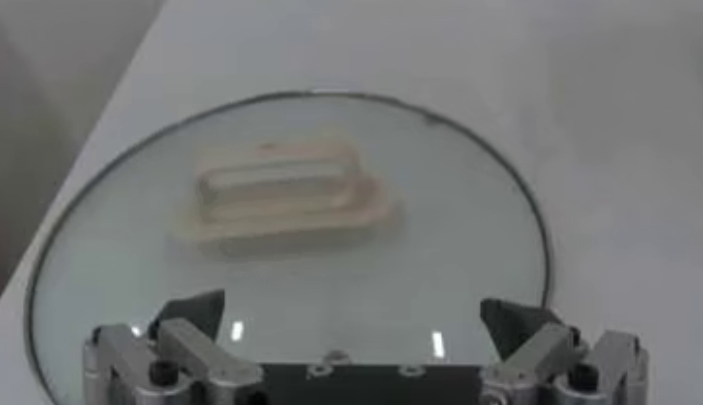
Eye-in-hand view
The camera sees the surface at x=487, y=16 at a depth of 53.5cm.
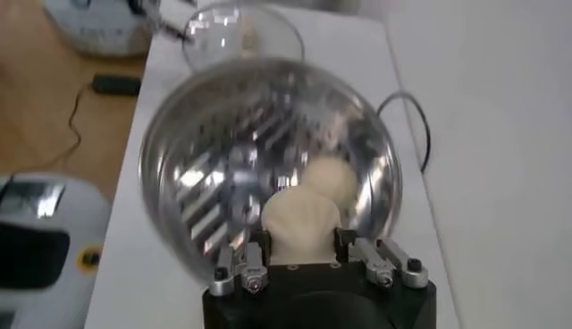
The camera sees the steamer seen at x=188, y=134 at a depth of 39.4cm.
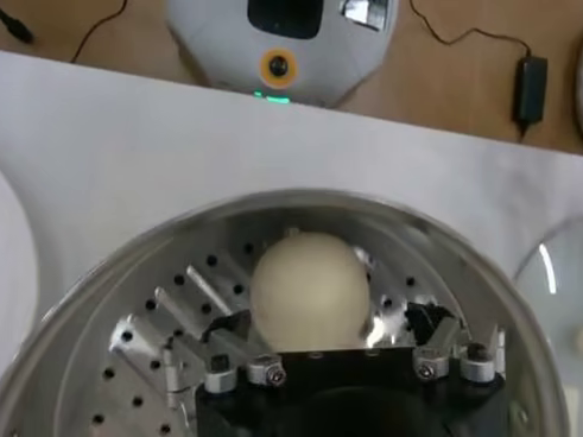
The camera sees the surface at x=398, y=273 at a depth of 26.5cm.
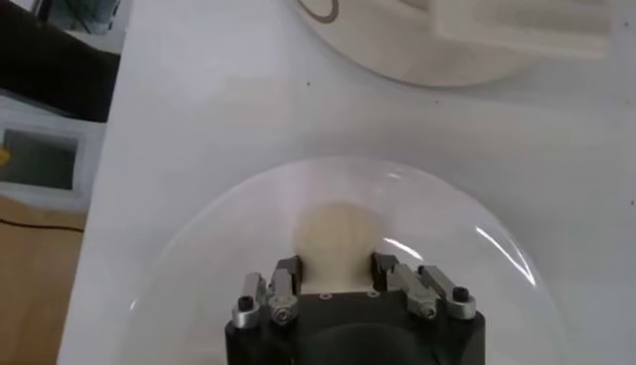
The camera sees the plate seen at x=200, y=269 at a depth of 23.4cm.
